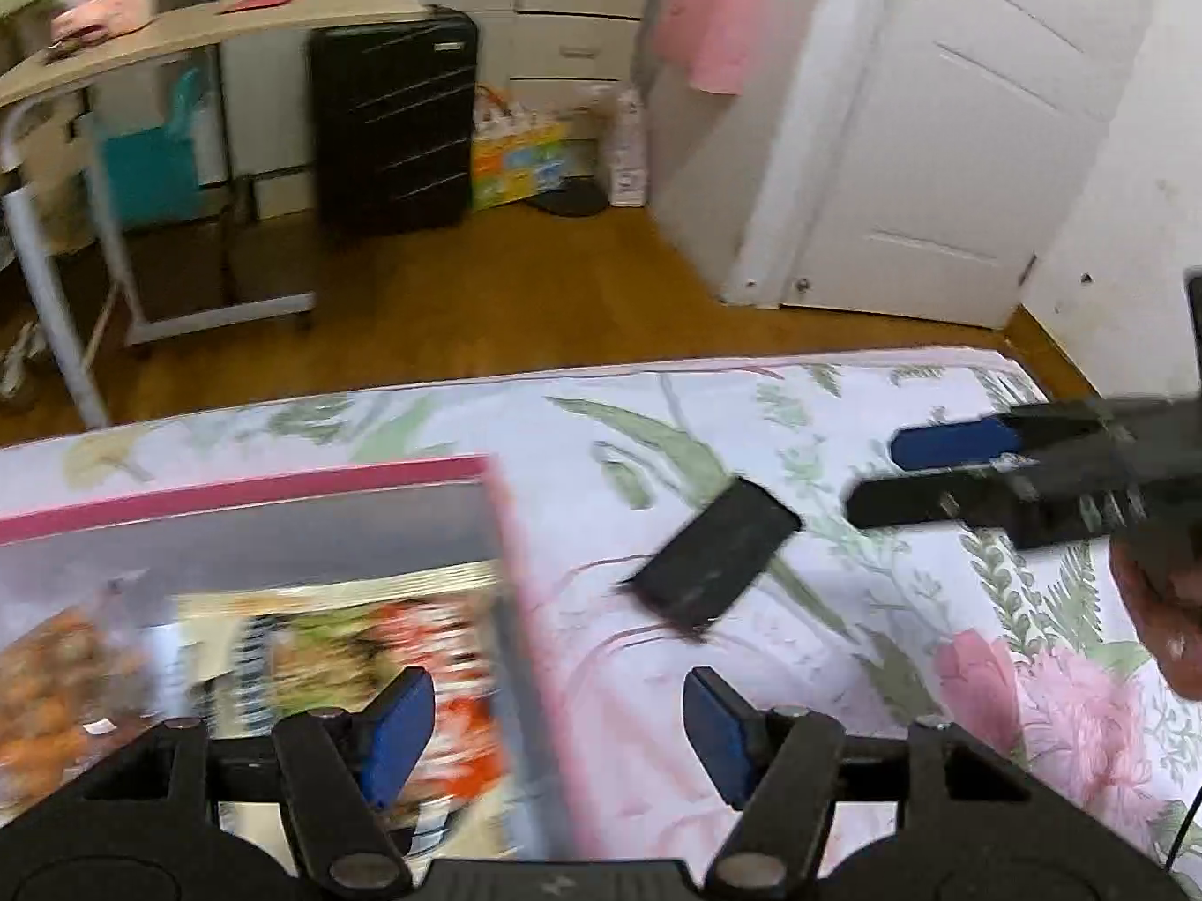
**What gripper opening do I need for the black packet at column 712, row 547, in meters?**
0.054 m

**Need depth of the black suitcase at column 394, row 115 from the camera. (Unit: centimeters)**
115.0 cm

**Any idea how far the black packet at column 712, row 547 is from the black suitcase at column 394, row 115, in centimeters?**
123.1 cm

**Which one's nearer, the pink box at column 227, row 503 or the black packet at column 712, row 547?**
the pink box

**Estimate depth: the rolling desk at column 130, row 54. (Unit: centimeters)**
45.6 cm

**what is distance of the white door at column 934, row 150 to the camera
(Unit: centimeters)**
107.4 cm

